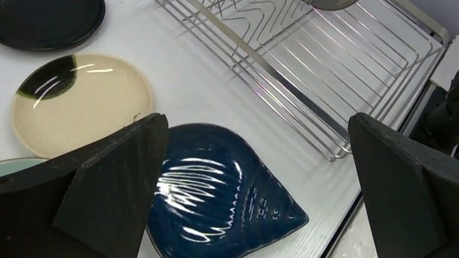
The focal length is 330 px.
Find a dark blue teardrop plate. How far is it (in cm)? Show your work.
Position in the image: (221, 207)
Edges: (154, 246), (259, 159)
Apparent span = √((259 - 154)² + (246 - 159)²) = 136 px
Real span ≈ 14.7 cm
Depth = focal length × real span / apparent span = 330 × 14.7 / 136 = 35.7 cm
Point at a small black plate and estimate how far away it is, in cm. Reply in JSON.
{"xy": [50, 8], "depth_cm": 46.2}
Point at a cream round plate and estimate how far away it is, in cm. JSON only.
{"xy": [81, 97], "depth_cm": 41.1}
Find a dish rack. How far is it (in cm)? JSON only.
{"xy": [322, 67], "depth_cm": 56.6}
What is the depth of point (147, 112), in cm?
42.2
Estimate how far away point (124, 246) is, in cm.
10.5
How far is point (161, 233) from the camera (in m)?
0.334
